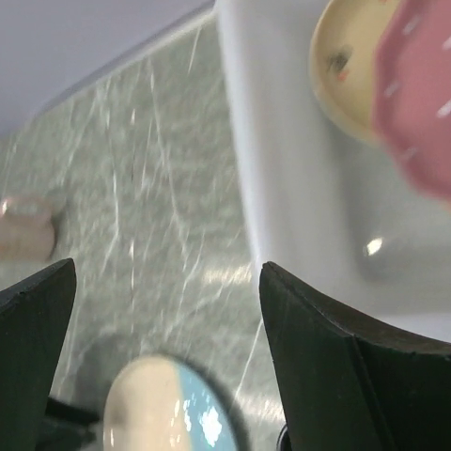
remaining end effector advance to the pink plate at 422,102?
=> The pink plate at 422,102: 0.122 meters.
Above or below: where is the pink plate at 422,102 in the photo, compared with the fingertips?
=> In the photo, the pink plate at 422,102 is above the fingertips.
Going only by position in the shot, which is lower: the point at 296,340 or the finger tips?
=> The point at 296,340 is lower in the shot.
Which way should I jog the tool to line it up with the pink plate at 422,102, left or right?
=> The pink plate at 422,102? right.
